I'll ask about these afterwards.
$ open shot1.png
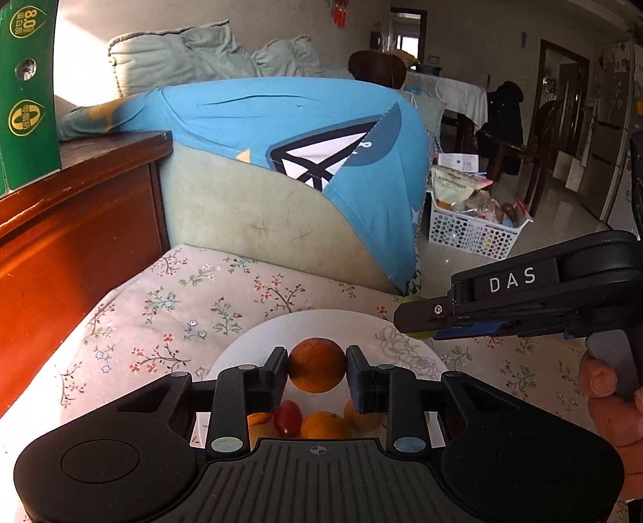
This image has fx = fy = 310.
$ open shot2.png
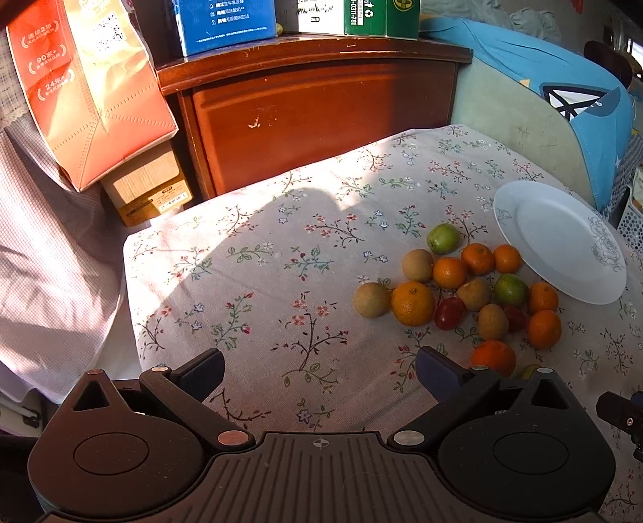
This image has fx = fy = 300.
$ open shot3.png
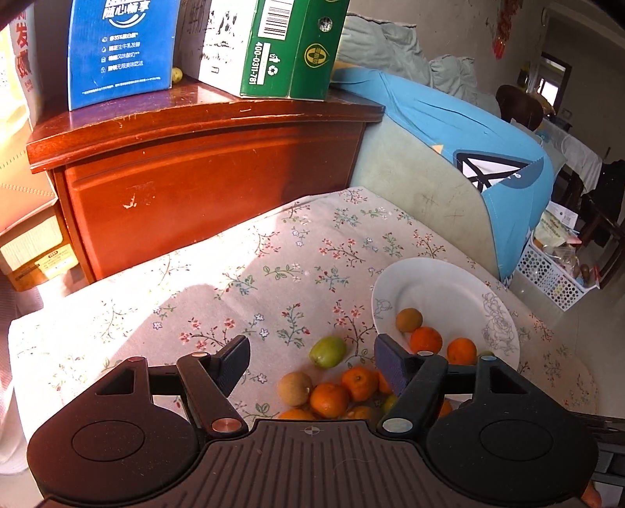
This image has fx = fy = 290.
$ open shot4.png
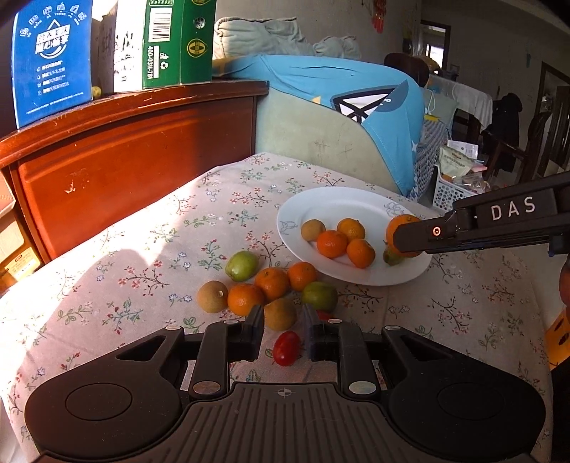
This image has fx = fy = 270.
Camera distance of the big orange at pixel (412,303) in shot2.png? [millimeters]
207mm
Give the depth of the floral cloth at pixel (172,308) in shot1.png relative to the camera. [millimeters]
303mm
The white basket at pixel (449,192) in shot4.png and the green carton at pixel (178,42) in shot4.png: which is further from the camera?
the white basket
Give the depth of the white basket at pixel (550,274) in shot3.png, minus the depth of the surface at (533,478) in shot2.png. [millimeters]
903mm
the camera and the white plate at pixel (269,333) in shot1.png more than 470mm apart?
no
